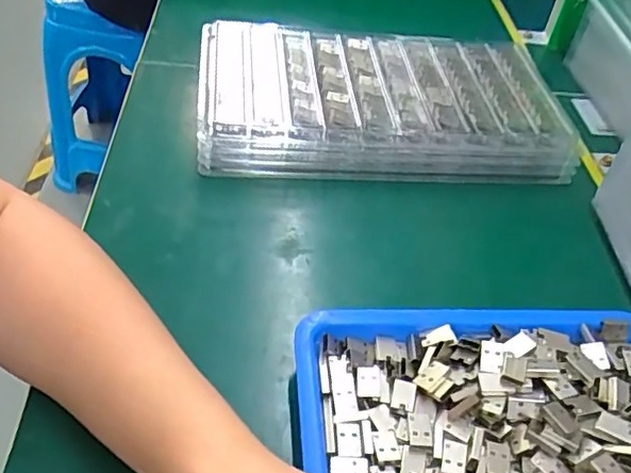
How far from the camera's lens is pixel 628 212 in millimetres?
416

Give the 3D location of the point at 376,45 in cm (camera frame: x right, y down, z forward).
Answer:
(5.5, -17.1, 55.9)

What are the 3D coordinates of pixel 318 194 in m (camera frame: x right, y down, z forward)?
(0.003, -0.032, 0.469)

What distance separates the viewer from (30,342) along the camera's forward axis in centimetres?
29.0

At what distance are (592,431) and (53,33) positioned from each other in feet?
4.714

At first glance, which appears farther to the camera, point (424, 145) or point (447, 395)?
point (424, 145)

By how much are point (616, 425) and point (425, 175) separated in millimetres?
237

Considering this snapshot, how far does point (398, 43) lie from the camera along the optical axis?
555mm

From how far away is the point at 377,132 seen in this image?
1.549 ft

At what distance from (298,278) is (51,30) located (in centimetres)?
126.7

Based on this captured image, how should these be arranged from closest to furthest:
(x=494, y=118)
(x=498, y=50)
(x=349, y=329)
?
(x=349, y=329) < (x=494, y=118) < (x=498, y=50)

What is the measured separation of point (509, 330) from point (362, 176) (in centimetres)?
18.2

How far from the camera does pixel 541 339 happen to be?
0.337 m

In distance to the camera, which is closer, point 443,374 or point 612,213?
point 443,374

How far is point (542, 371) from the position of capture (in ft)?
1.043

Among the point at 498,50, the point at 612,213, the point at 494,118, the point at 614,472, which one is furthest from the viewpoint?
the point at 498,50

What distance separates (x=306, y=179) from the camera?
470mm

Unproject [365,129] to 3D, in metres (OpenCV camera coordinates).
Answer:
(0.038, -0.080, 0.461)

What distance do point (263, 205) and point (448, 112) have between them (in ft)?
0.542

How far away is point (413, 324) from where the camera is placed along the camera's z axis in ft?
1.123

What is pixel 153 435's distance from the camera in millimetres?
230

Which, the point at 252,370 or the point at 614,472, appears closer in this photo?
the point at 614,472

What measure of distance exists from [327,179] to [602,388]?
24.7 centimetres
